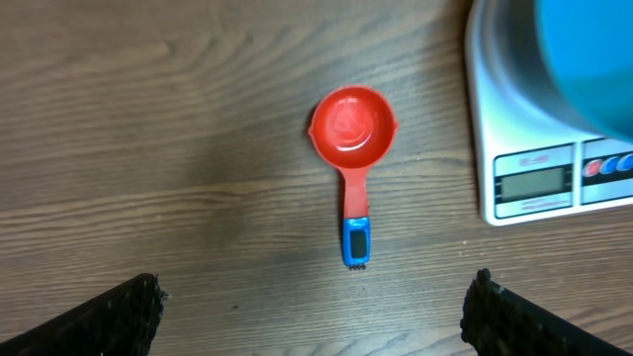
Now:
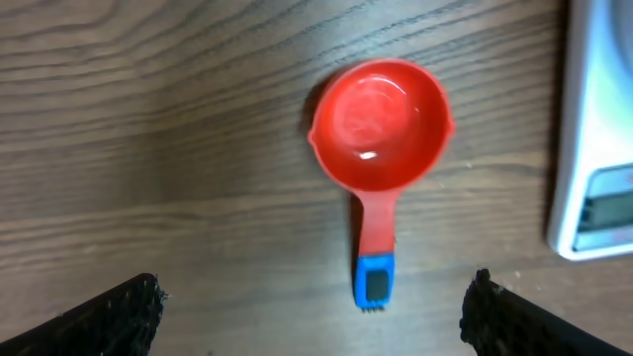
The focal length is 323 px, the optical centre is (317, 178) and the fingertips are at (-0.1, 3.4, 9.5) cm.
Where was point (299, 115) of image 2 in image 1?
[303, 125]
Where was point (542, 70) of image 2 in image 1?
[457, 97]
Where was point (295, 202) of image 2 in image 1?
[300, 184]
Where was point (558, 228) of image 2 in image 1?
[484, 202]
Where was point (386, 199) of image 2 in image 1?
[360, 173]
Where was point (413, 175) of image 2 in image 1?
[377, 157]
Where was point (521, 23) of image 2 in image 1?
[440, 68]
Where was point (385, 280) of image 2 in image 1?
[364, 239]
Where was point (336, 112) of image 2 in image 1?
[326, 119]
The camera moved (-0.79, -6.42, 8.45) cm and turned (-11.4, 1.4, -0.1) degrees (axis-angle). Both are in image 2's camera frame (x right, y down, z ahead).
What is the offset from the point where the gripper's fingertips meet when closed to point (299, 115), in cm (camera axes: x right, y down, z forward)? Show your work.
Same point in image 1: (303, 125)
Lens distortion: small
Without the rotation = (303, 125) rotated by (11.4, -1.4, 0.1) degrees = (294, 56)
Parallax in y = 56 - 115 = -59 px
Pixels from centre = 56 - 178 = -122 px
Depth = (focal length * move down - pixels from centre * move ahead) / parallax = (323 * (-6.42) - (-122) * 8.45) / (-59) = (-2073.66 - (-1030.9)) / (-59) = -1042.76 / (-59) = 17.7 cm
Right of the camera = (x - centre x) * depth / focal length = (299 - 317) * 17.7 / 323 = -1.0 cm
Down from the camera = (y - centre y) * depth / focal length = (115 - 178) * 17.7 / 323 = -3.5 cm
Offset = (right, down, depth) - fingertips = (-1.0, -3.5, 17.7) - (-0.1, 3.4, 9.5) = (-0.9, -6.9, 8.2) cm
Between the fingers? no
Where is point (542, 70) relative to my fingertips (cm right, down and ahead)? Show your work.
Same point in image 1: (457, 97)
Lens distortion: small
Without the rotation = (457, 97) rotated by (11.4, -1.4, 0.1) degrees = (458, 26)
Parallax in x = 458 - 542 = -84 px
Pixels from centre = 458 - 317 = 141 px
Depth = (focal length * move right - pixels from centre * move ahead) / parallax = (323 * (-0.79) - 141 * 8.45) / (-84) = (-255.17 - 1191.45) / (-84) = -1446.62 / (-84) = 17.2 cm
Right of the camera: about 12.2 cm
Down from the camera: about -5.8 cm
Offset = (right, down, depth) - fingertips = (12.2, -5.8, 17.2) - (-0.1, 3.4, 9.5) = (12.3, -9.2, 7.7) cm
Between the fingers? no
